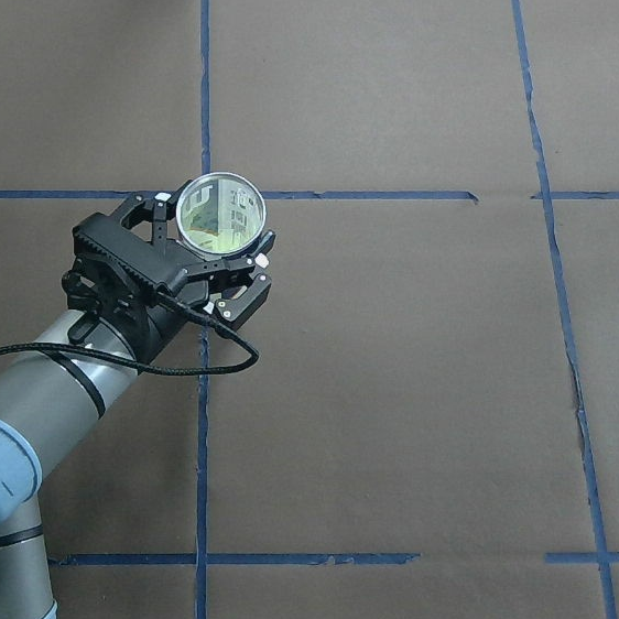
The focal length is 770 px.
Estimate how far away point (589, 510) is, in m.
0.775
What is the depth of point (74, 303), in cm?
57.6
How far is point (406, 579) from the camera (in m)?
0.751
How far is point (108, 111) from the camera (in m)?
0.936
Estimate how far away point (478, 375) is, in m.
0.824
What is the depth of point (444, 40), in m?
0.979
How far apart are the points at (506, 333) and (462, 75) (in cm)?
33.6
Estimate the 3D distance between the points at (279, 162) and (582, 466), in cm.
46.4
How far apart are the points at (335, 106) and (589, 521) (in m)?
0.538
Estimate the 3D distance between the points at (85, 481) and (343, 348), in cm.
30.4
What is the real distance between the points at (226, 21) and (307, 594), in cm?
68.4
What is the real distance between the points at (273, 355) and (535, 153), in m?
0.406
